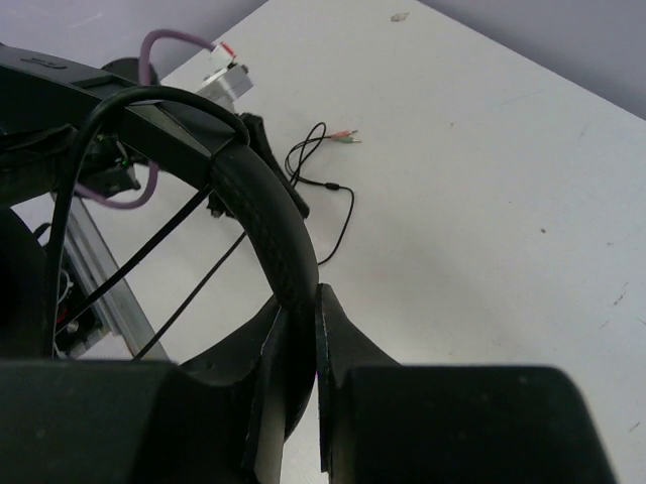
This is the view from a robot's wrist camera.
1. For this image, determine the depth of the surface at (275, 215). I need it in centimeters. Answer in JSON.
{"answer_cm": 10.5}
2. Estimate the camera's range to the surface at (79, 299). I need it in centimeters. Answer in JSON.
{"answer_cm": 60.2}
3. How big is the depth gap between the surface at (575, 246) and the surface at (331, 308)? I need it in centimeters. Answer in JSON.
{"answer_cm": 35.7}
4. Identify whichever of the surface at (466, 256) and the surface at (406, 48) lies farther from the camera. Answer in JSON.
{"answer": "surface at (406, 48)"}
5. How far would I have to move to get from the surface at (331, 308) to the surface at (506, 124) in a straight line? I need it in centimeters. Answer in JSON.
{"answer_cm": 55.7}
6. The surface at (506, 124): less than 140 cm from camera? Answer in JSON.
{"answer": true}
7. Length of the straight line joining the surface at (466, 256) and the surface at (275, 215)? I need it in centimeters. Answer in JSON.
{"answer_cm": 44.7}
